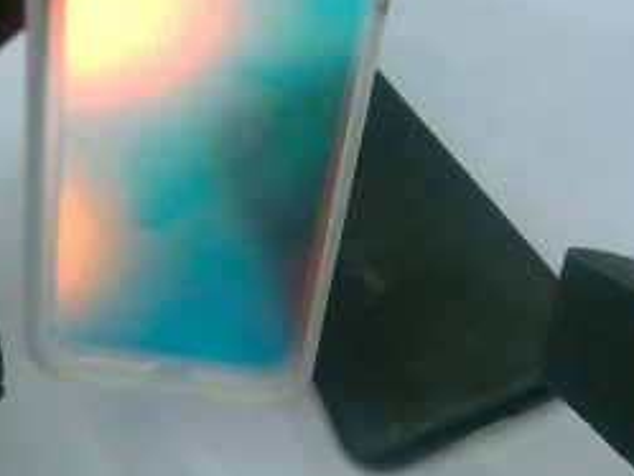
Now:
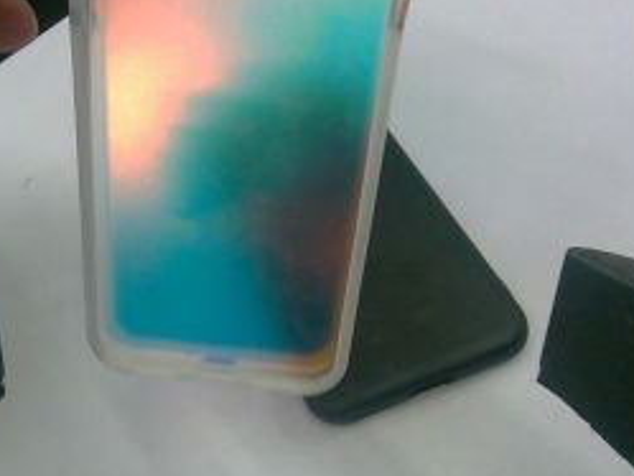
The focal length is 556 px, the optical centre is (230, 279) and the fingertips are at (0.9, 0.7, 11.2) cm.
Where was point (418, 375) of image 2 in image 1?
[476, 408]
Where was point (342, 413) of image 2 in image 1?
[388, 457]
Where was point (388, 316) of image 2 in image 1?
[433, 339]
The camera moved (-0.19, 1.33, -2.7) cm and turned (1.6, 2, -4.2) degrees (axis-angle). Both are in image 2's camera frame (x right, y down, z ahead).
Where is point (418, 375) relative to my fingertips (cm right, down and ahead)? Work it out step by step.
In image 1: (476, 408)
Lens distortion: small
Without the rotation = (476, 408) rotated by (-1.6, -2, 4.2) degrees = (444, 439)
Disparity in y = 439 − 375 = 64 px
Pixels from centre = 439 − 279 = 160 px
Depth = (focal length × move down − pixels from centre × move ahead) ÷ disparity = (556 × 1.33 − 160 × (-2.7)) ÷ 64 = (739.48 − (-432)) ÷ 64 = 1171.48 ÷ 64 = 18.3 cm
Right of the camera = (x − centre x) × depth ÷ focal length = (418 − 230) × 18.3 ÷ 556 = 6.2 cm
Down from the camera = (y − centre y) × depth ÷ focal length = (375 − 279) × 18.3 ÷ 556 = 3.2 cm
From the fingertips = (right, down, depth) − fingertips = (6.2, 3.2, 18.3) − (0.9, 0.7, 11.2) = (5.3, 2.5, 7.1) cm
If I closed now, would that point be between the fingertips? no
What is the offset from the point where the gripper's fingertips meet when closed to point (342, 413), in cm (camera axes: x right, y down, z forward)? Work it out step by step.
In image 1: (388, 457)
Lens distortion: small
Without the rotation = (388, 457) rotated by (-1.6, -2, 4.2) degrees = (355, 483)
Disparity in y = 483 − 413 = 70 px
Pixels from centre = 483 − 279 = 204 px
Depth = (focal length × move down − pixels from centre × move ahead) ÷ disparity = (556 × 1.33 − 204 × (-2.7)) ÷ 70 = (739.48 − (-550.8)) ÷ 70 = 1290.28 ÷ 70 = 18.4 cm
Right of the camera = (x − centre x) × depth ÷ focal length = (342 − 230) × 18.4 ÷ 556 = 3.7 cm
Down from the camera = (y − centre y) × depth ÷ focal length = (413 − 279) × 18.4 ÷ 556 = 4.4 cm
From the fingertips = (right, down, depth) − fingertips = (3.7, 4.4, 18.4) − (0.9, 0.7, 11.2) = (2.8, 3.7, 7.2) cm
If I closed now, would that point be between the fingertips? no
